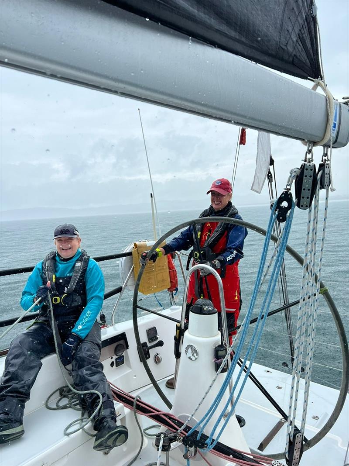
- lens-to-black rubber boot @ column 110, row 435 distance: 2.14 metres
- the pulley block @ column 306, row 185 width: 0.07 metres
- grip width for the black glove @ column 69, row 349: 0.08 metres
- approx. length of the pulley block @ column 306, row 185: 0.16 metres
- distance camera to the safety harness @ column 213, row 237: 2.86 metres
